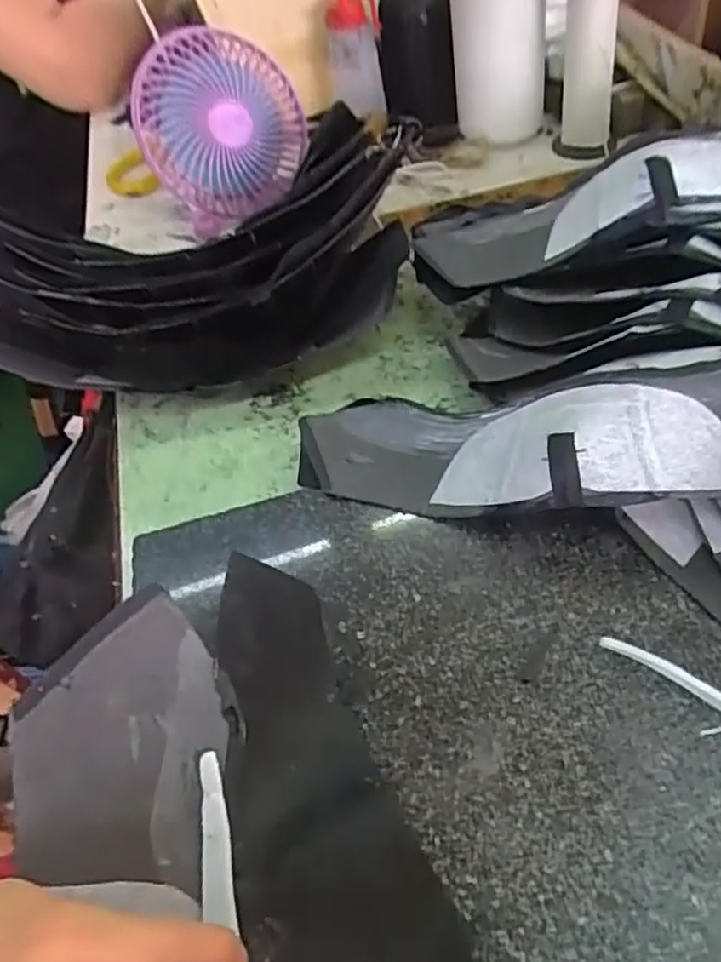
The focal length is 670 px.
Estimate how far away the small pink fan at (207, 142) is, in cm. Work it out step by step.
Edge pixels: (158, 39), (277, 202)
True span: about 16.6 cm
Span in the image = sqrt((277 - 158)^2 + (202 - 39)^2) = 202 px
Depth = focal length * true span / span in the image = 670 * 16.6 / 202 = 55.1 cm
